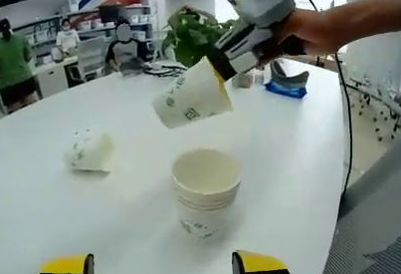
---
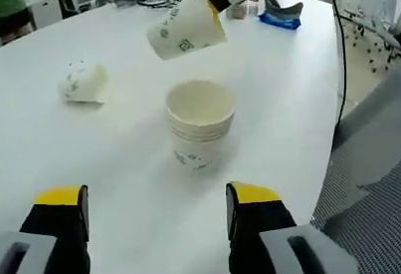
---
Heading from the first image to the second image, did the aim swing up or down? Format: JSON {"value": "down"}
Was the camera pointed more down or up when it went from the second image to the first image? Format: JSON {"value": "up"}
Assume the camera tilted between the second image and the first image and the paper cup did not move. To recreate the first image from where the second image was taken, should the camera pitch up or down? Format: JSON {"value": "up"}
